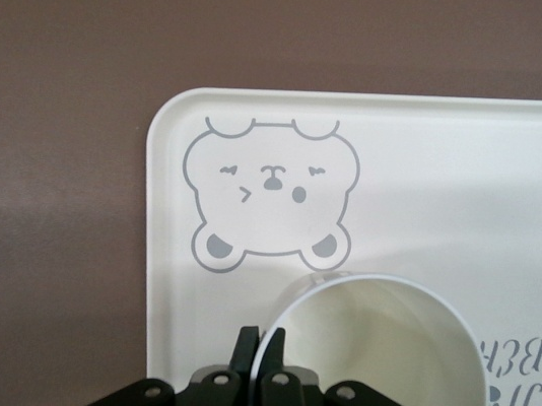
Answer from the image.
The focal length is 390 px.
Question: Distance from the white cup at column 384, row 358 to the cream tray at column 445, row 172?
Answer: 118 mm

Question: Can you tell how far the white cup at column 384, row 358 is from the camera?
Answer: 193 mm

Question: What depth would a depth sensor at the camera report for the cream tray at column 445, row 172?
Answer: 238 mm

Question: How much is the distance from the surface at column 207, row 59 to the surface at column 254, row 66?
Answer: 27 mm

Question: I need the actual distance from the surface at column 298, row 5 to the surface at column 89, row 92, not the on-screen one.
Answer: 132 mm

Question: I'd like the distance from the camera to the surface at column 298, row 5.
Answer: 236 mm

